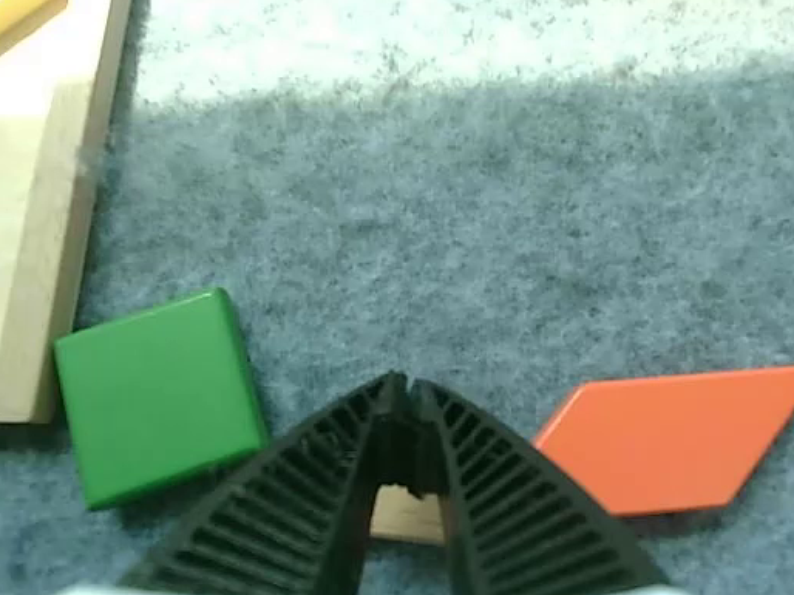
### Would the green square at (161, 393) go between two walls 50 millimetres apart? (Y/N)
Y

